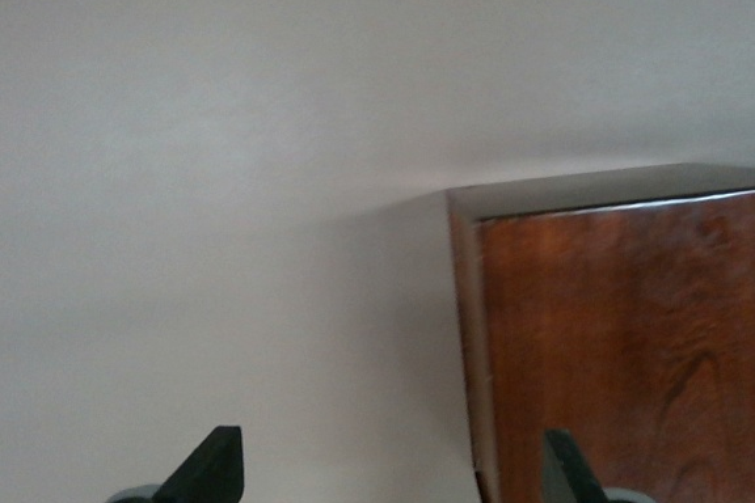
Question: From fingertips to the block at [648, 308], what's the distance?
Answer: Approximately 25.5 cm

